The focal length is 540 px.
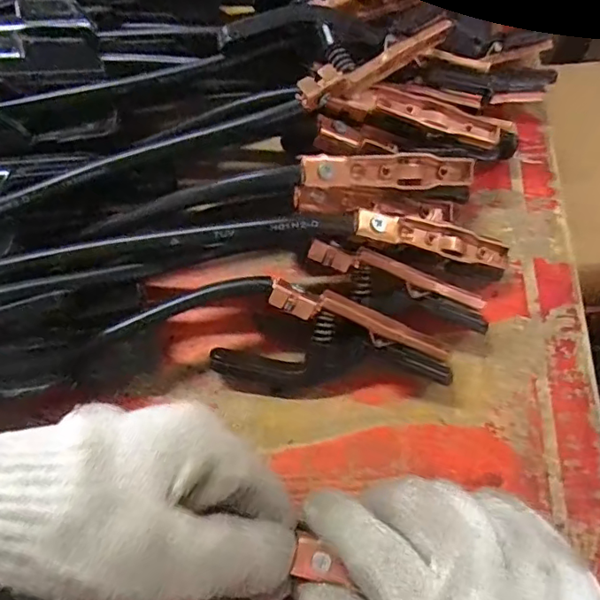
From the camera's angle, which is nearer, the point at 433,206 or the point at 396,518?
the point at 396,518

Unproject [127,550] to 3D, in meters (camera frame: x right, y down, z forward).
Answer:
(-0.052, 0.076, 0.165)

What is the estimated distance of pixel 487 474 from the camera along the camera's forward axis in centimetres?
27.4

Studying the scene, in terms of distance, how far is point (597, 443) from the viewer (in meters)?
0.278

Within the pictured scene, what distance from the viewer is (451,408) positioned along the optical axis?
0.284m

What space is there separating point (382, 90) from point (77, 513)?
0.238m

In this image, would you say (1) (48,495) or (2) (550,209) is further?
(2) (550,209)

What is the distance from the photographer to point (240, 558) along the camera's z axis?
18.8 centimetres

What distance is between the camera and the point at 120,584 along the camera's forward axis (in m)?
0.163

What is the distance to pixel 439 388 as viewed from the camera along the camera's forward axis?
286 mm

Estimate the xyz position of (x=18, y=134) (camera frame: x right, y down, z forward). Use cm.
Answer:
(-13.9, -8.2, 26.8)

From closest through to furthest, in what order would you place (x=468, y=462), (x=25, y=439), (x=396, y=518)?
1. (x=25, y=439)
2. (x=396, y=518)
3. (x=468, y=462)

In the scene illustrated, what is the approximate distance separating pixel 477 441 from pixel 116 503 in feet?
0.607

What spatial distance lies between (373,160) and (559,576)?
188 mm

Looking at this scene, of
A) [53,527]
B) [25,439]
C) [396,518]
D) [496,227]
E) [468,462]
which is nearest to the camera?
[53,527]

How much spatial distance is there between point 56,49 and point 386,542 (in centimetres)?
27.4

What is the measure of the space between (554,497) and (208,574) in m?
0.182

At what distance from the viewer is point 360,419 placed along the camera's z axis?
0.281 m

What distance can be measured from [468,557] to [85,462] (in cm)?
13.4

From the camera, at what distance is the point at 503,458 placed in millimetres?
275

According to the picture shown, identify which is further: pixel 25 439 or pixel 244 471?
pixel 244 471

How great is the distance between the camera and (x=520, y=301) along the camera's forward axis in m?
0.303

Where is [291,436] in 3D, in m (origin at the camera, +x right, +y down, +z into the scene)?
(-0.004, 0.070, 0.279)
